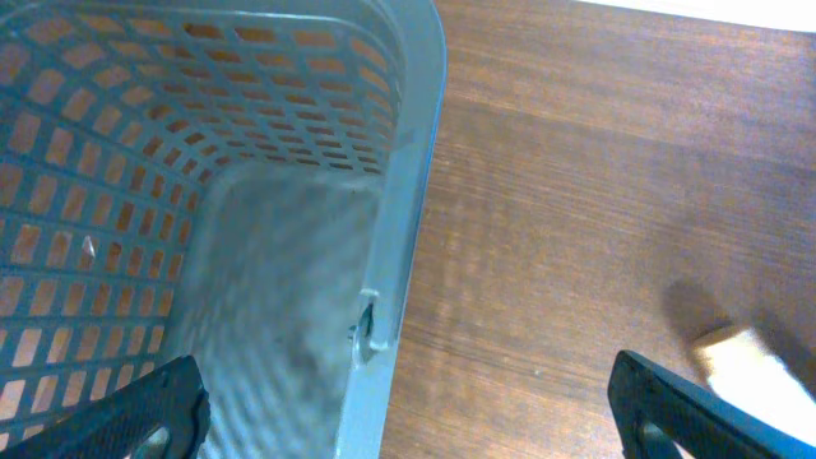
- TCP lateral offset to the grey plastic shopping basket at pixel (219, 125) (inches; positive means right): -6.6
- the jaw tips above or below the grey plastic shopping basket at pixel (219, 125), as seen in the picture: below
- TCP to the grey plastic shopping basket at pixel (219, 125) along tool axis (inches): 11.6
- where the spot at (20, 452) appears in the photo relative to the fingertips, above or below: below
